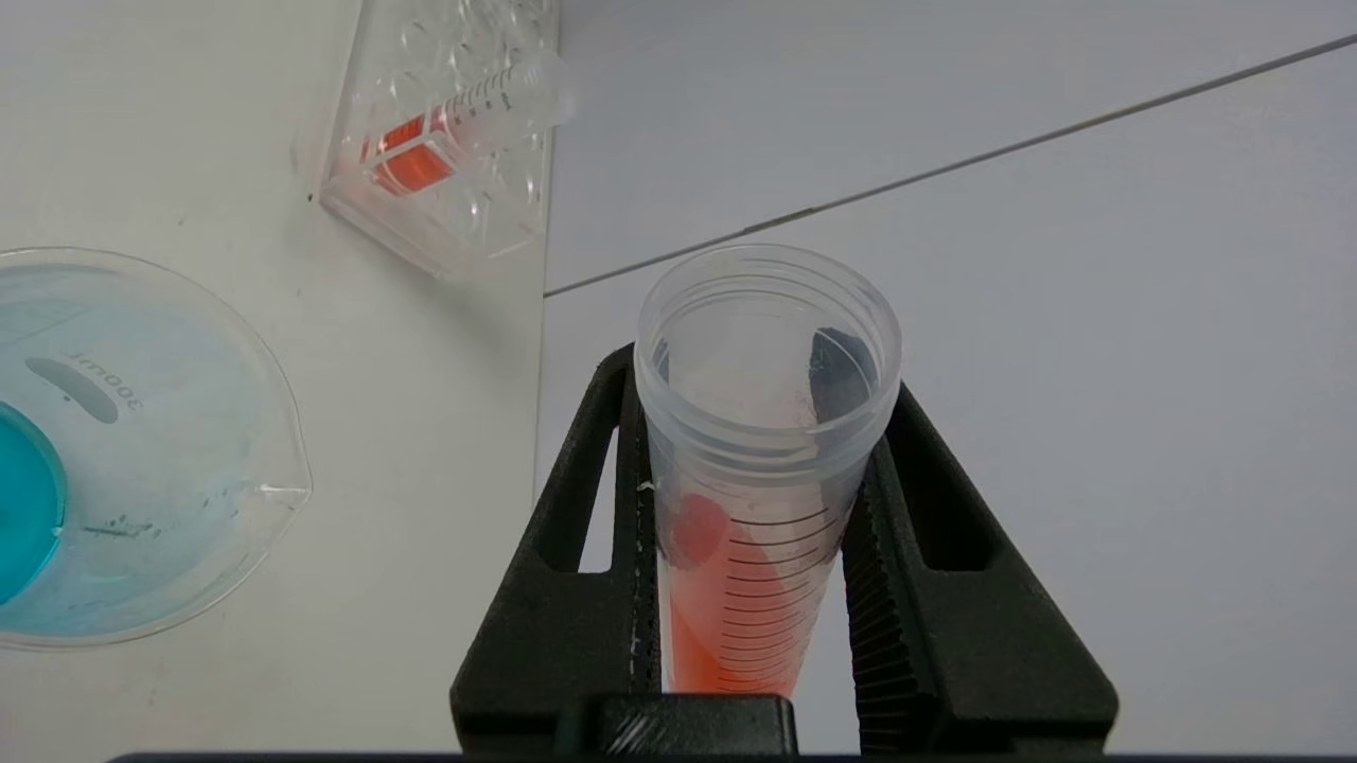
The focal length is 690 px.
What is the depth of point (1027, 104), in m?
0.38
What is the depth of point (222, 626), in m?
0.24
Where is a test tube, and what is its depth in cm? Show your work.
Position in the image: (515, 104)
Edge pixels: (375, 176), (565, 78)
Size in the image = √((565 - 375)² + (176 - 78)²) = 214 px
Real size ≈ 10.0 cm
Distance from the camera = focal length · real size / size in the image = 690 · 10.0 / 214 = 32.2 cm
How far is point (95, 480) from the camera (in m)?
0.21
